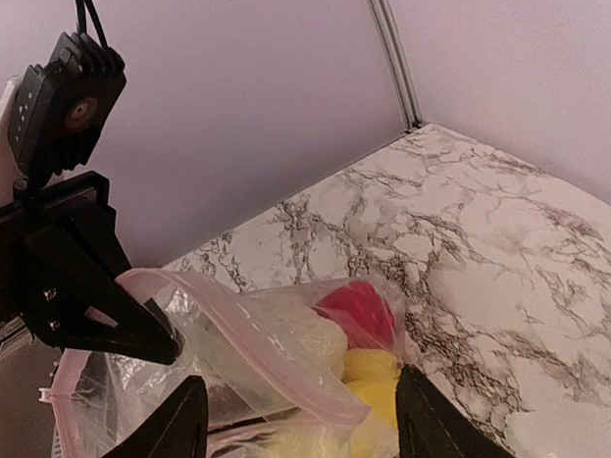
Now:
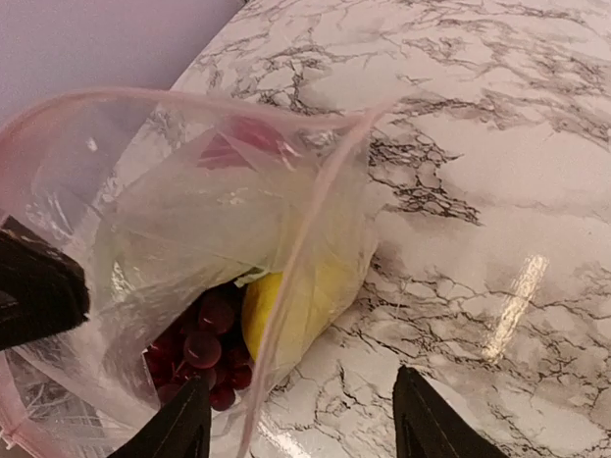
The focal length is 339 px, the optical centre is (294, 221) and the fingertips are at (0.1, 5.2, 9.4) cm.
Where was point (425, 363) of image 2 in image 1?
out of view
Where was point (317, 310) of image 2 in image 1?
out of view
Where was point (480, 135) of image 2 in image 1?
[555, 399]
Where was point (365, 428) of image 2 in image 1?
out of view
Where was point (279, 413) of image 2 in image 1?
out of view
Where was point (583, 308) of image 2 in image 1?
out of view
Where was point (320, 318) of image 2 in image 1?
out of view
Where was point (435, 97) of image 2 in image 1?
[539, 344]
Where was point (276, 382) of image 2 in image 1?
out of view
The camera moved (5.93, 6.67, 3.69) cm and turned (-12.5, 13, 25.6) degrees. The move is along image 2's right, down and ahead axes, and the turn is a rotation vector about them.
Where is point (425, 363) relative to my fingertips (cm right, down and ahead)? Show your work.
Match in image 1: out of view, so can't triangulate
Estimated depth ≈ 18.6 cm
Right of the camera ≈ 8.1 cm
Down from the camera ≈ 8.8 cm
From the fingertips = (right, down, depth) - fingertips = (8.1, 8.8, 18.6) - (0.1, 5.2, 9.4) = (8.0, 3.6, 9.2) cm
Between the fingers? no
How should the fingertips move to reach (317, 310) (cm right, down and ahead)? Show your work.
Match in image 1: out of view, so can't triangulate
Estimated depth ≈ 19.4 cm
Right of the camera = (x - centre x) · depth / focal length = (317 - 294) · 19.4 / 339 = 1.3 cm
Down from the camera = (y - centre y) · depth / focal length = (310 - 221) · 19.4 / 339 = 5.1 cm
From the fingertips = (right, down, depth) - fingertips = (1.3, 5.1, 19.4) - (0.1, 5.2, 9.4) = (1.2, -0.1, 10.0) cm
Between the fingers? no
